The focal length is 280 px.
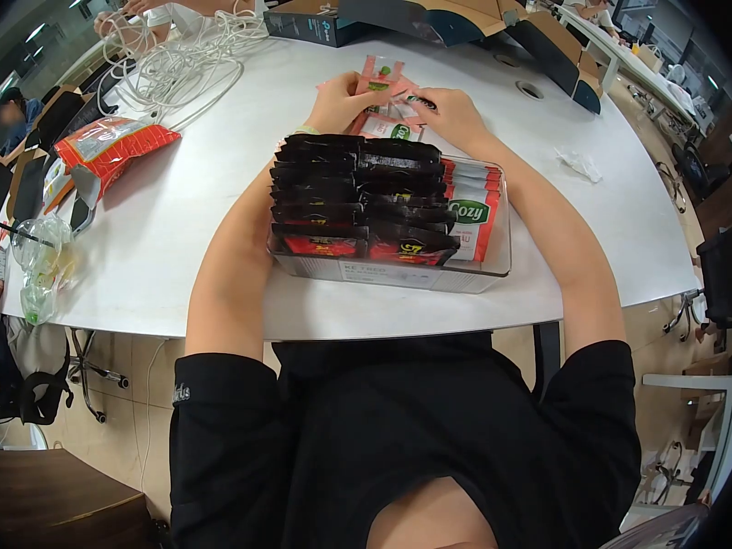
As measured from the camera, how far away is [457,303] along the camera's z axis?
0.272 metres

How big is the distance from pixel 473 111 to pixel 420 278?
0.238 metres

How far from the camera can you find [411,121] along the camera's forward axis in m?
0.347

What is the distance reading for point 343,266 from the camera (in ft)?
0.765

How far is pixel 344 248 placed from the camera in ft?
0.707

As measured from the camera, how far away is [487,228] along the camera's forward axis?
0.260 m

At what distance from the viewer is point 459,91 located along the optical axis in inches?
11.47

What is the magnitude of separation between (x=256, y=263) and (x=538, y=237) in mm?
302

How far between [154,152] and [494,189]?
0.513m

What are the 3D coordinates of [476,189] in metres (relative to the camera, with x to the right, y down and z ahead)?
(0.104, -0.079, 0.241)

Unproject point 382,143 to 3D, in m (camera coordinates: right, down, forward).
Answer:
(0.016, -0.110, 0.218)

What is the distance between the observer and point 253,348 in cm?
21.5

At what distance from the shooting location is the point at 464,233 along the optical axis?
257 mm

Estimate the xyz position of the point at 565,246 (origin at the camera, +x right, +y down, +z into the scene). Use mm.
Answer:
(218, -31, 248)

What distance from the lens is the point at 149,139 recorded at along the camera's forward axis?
0.313 metres
